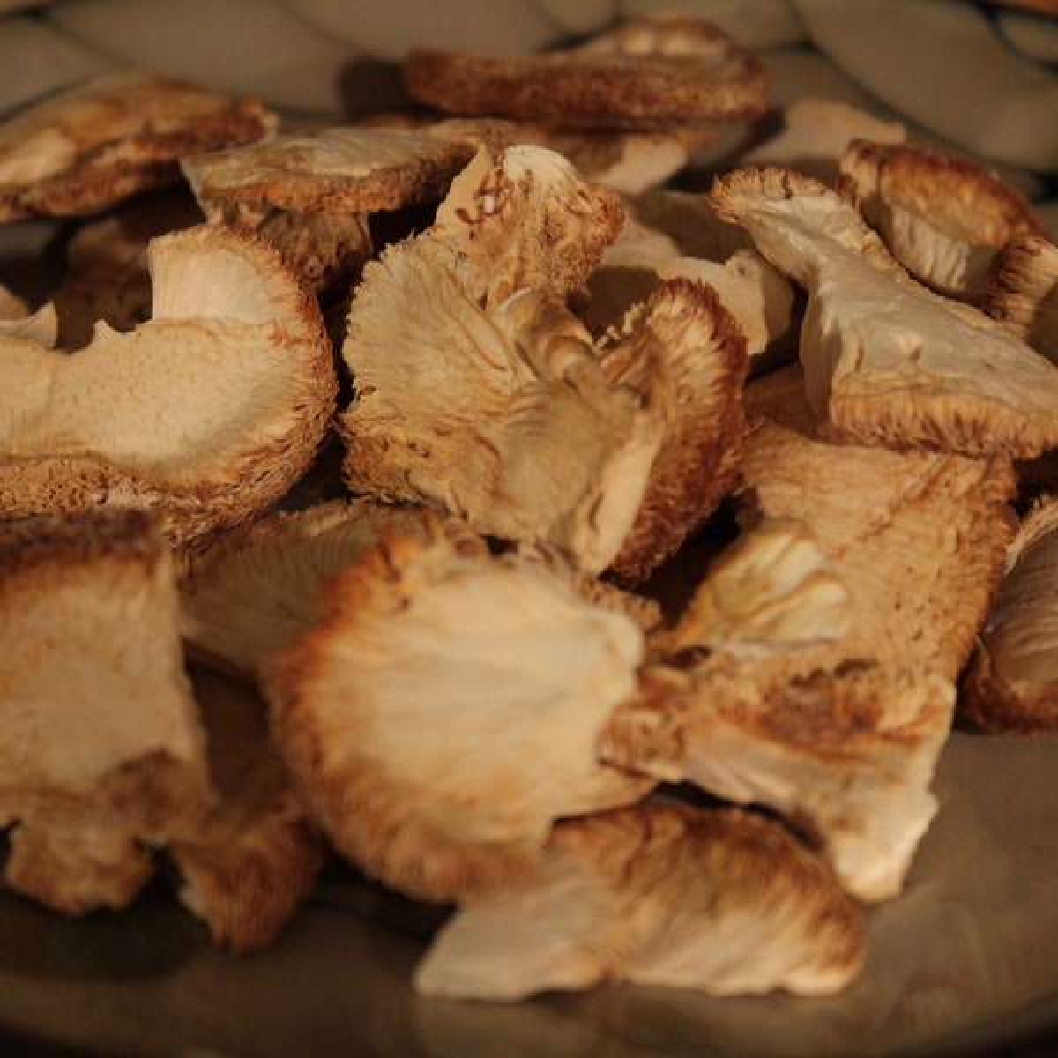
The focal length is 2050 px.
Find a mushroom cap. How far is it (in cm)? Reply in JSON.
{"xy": [602, 78], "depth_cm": 30.2}
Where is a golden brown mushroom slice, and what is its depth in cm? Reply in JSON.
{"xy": [655, 912], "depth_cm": 20.9}
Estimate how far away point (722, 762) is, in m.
0.218
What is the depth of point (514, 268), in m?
0.253
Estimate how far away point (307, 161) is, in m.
0.265
